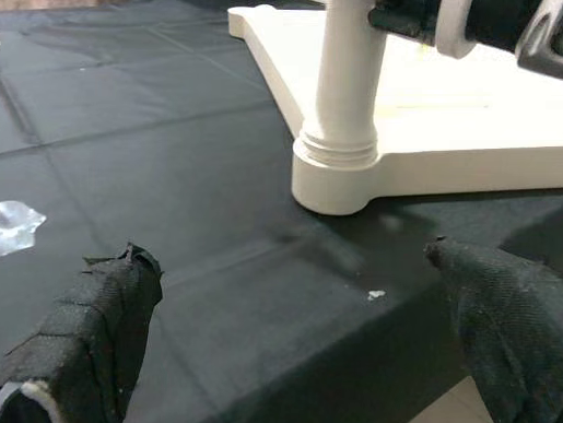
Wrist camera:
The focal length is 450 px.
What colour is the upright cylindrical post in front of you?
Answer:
Off-white or cream
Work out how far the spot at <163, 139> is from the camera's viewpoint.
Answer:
about 37.6 centimetres
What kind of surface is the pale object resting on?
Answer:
It is resting on a surface covered with a dark, creased sheet.
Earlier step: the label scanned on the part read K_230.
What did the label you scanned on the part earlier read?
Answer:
The label on the part read K_230.
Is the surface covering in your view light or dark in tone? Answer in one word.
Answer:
Dark
